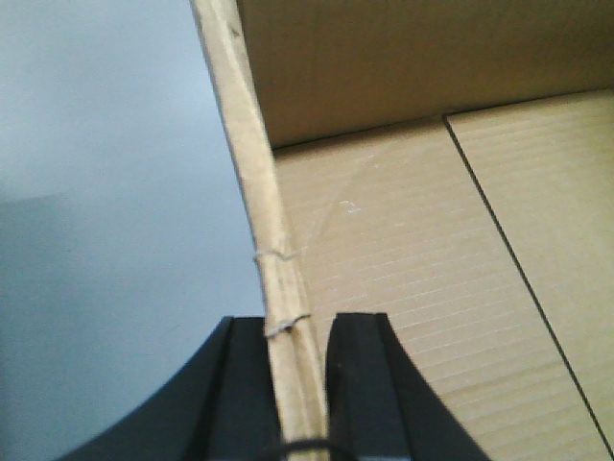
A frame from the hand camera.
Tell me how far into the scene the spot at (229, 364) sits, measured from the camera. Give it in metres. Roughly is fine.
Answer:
0.09
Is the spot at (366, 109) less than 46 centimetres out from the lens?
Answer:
Yes
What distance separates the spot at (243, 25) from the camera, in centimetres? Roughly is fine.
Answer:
21
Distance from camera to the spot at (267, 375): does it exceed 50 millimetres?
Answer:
Yes
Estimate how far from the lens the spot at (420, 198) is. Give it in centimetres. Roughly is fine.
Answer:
31
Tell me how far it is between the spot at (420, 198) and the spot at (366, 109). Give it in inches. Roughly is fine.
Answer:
3
